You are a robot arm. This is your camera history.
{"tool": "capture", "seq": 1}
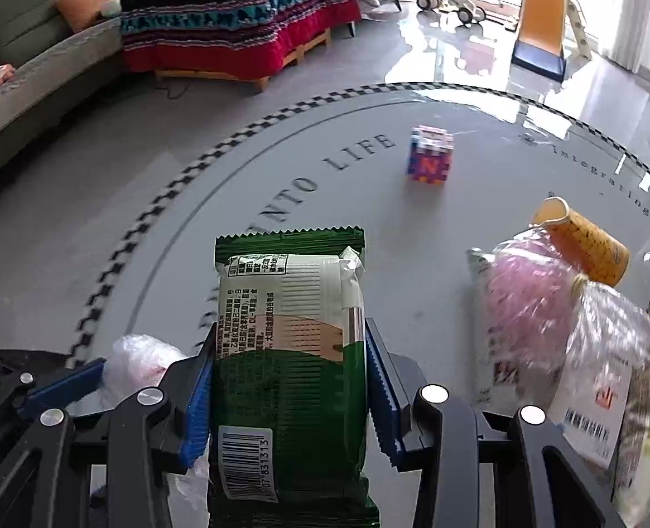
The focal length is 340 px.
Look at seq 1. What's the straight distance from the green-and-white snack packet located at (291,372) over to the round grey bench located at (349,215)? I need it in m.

approx. 0.217 m

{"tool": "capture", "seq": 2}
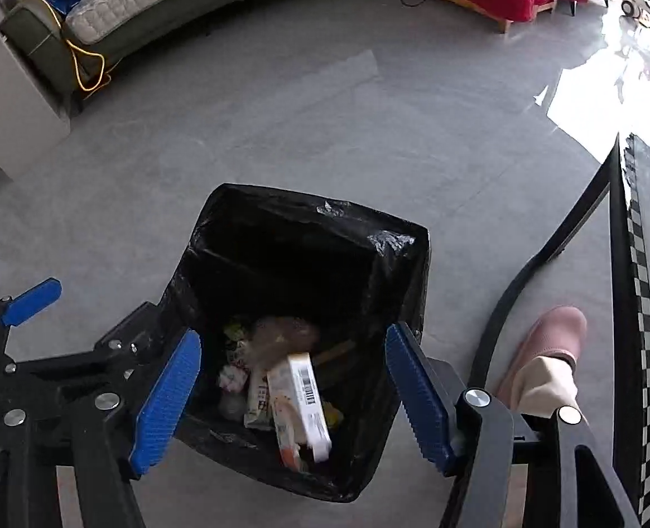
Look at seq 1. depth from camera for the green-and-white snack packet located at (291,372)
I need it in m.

approx. 0.087 m

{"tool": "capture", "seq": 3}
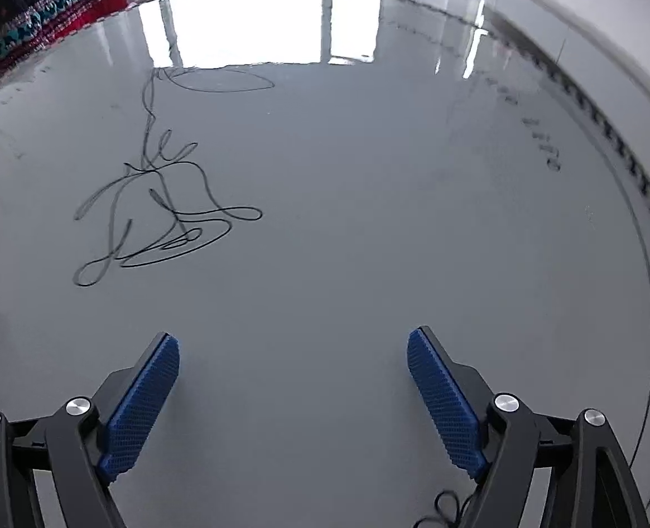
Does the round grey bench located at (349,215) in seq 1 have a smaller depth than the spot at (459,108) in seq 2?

yes

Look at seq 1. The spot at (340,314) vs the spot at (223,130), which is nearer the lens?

the spot at (340,314)

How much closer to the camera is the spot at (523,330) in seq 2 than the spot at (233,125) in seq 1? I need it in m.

0.586 m

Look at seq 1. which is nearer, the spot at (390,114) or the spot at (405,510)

the spot at (405,510)

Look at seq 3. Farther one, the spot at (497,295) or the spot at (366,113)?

the spot at (366,113)

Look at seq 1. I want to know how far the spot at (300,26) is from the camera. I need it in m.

approx. 1.271 m

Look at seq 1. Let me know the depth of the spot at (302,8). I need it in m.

approx. 1.210 m

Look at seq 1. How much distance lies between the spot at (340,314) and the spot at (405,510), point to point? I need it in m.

approx. 0.153 m

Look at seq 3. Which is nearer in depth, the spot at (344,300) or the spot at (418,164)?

the spot at (344,300)

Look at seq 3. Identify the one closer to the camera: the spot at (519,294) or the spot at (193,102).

the spot at (519,294)

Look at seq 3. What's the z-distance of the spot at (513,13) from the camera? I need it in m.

approx. 1.158 m

